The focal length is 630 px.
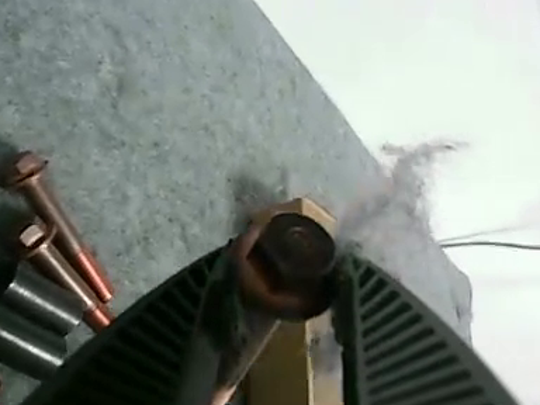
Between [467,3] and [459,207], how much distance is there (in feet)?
0.92

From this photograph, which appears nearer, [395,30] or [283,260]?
[283,260]

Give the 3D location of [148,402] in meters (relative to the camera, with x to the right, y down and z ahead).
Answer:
(-0.018, 0.029, 0.093)

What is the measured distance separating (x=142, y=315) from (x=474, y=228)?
2.253ft

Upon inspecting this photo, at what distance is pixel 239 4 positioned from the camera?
47.6 cm

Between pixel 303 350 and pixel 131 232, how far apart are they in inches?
4.35

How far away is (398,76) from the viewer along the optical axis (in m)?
0.56

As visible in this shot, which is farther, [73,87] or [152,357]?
[73,87]

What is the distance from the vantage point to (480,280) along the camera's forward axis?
822 mm

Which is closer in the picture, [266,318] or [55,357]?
[266,318]

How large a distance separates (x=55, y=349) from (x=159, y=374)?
150 mm

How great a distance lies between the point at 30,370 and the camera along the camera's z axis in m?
0.23

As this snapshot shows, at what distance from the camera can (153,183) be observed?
1.079 feet

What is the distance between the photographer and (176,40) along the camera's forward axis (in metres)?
0.39

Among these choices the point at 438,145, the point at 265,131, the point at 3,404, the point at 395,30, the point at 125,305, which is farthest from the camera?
the point at 438,145

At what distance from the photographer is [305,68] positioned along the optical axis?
555 millimetres

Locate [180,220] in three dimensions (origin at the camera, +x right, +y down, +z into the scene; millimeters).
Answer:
(-48, 9, 340)

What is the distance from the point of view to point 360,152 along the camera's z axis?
61.9cm

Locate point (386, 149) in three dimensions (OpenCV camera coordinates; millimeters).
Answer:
(118, -54, 643)

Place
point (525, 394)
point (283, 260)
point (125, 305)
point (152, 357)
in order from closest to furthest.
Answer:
point (152, 357) < point (283, 260) < point (125, 305) < point (525, 394)

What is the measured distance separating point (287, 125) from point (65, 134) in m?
0.23

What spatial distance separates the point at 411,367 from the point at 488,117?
1.783 feet

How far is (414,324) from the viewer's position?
0.11 meters
